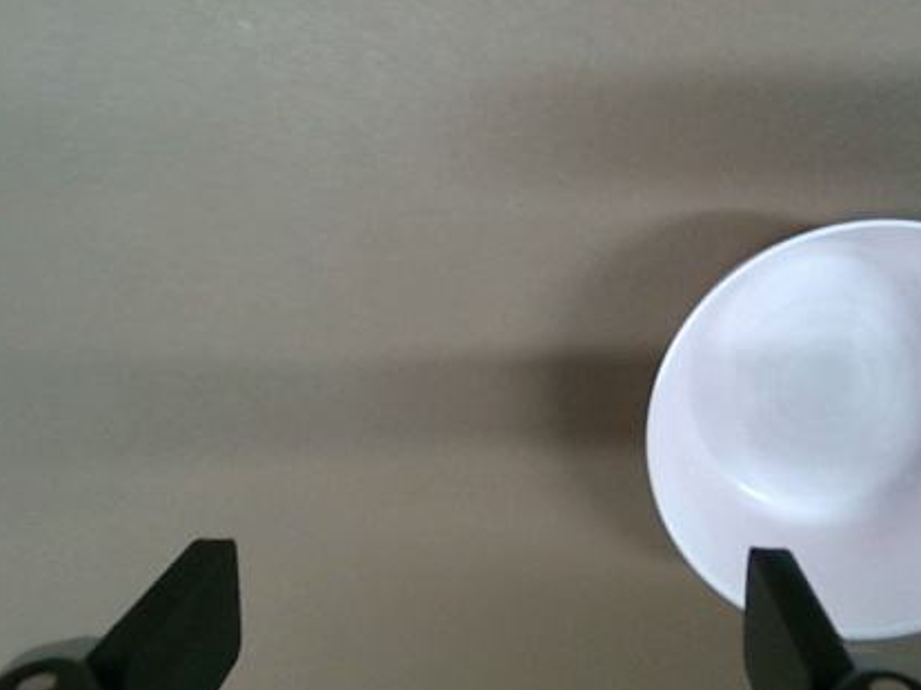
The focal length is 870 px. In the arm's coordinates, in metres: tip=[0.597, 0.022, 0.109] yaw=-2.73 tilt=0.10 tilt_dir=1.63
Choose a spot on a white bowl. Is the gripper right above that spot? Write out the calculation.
White bowl: pixel (875, 406)
Going straight down, the gripper lands at: (526, 403)
Error right in the image ≈ 0.109 m
Error up in the image ≈ -0.001 m
Image right, in the arm's axes = (cos(yaw), sin(yaw)) = (cos(-2.73), sin(-2.73)) = (-0.916, -0.400)
Image up, in the arm's axes = (-sin(yaw), cos(yaw)) = (0.400, -0.916)
Move = error right * image right + error up * image up = 0.109 * (-0.916, -0.400) + (-0.001) * (0.400, -0.916) = (-0.100, -0.043) m
Target = tip + move = (0.597, 0.022) + (-0.100, -0.043) = (0.497, -0.021) m
Distance to move = sqrt((-0.100)^2 + (-0.043)^2) = 0.109 m
Lined up (within 0.02 m)? 0.109 >= 0.02, so no
